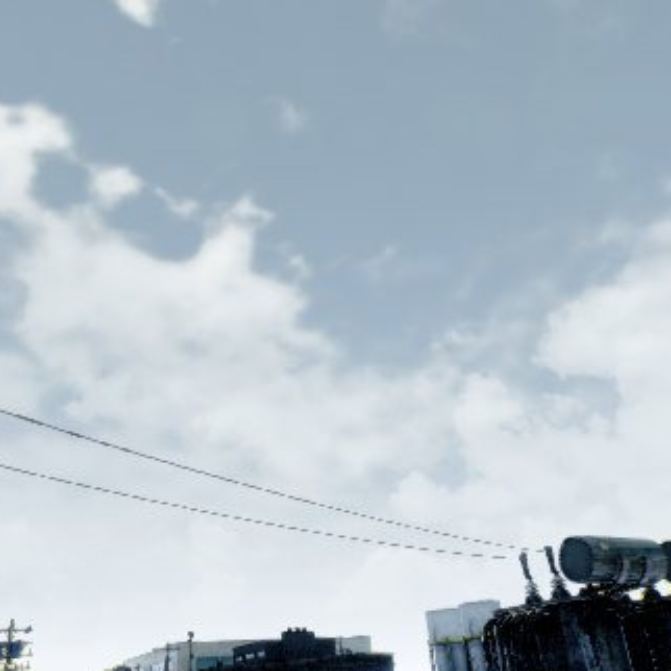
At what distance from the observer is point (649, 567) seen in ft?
38.3

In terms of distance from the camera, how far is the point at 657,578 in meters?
12.0

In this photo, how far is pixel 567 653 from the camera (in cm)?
1183

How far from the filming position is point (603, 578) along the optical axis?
11.5 m

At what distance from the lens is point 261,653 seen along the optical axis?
1716 inches

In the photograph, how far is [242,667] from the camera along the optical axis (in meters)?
40.6

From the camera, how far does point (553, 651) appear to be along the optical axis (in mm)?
12118

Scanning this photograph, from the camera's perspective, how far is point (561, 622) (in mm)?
12069

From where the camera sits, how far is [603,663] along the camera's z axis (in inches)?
451
